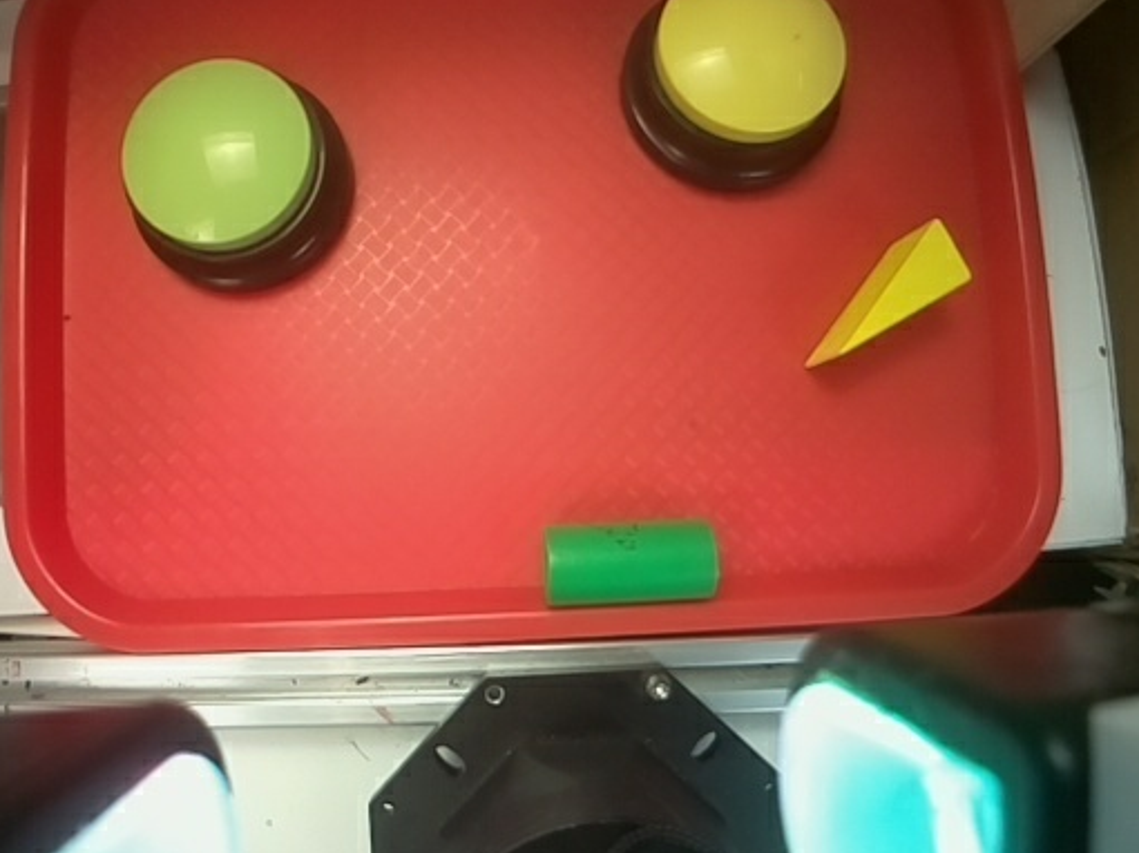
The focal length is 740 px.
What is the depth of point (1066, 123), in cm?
30.5
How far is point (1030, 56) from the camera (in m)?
0.293
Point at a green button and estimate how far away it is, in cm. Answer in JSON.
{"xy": [226, 168], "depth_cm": 25.3}
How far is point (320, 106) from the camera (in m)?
0.279
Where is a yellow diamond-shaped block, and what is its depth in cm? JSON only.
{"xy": [889, 295], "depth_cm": 27.1}
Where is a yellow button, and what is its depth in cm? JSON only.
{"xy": [744, 63], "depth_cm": 26.4}
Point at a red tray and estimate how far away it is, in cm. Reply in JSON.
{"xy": [467, 385], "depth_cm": 28.9}
